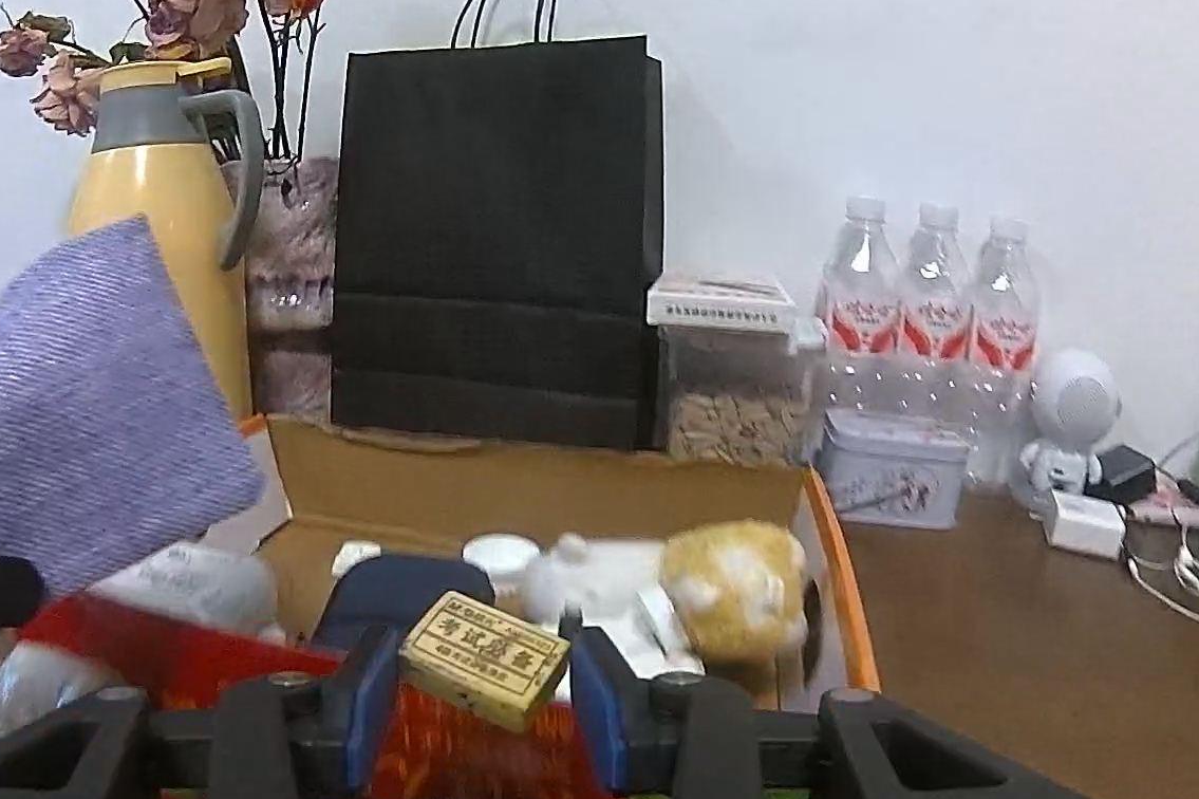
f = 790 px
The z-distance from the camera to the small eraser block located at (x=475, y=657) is 14.7 centimeters.
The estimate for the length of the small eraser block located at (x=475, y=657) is 2.9 centimeters.
